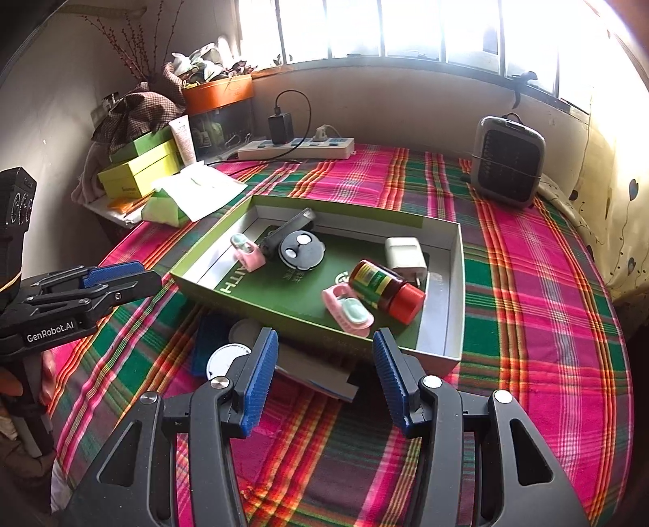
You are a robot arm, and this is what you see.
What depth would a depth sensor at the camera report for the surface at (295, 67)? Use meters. 0.505 m.
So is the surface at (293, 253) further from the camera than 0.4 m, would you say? no
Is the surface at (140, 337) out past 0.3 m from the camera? no
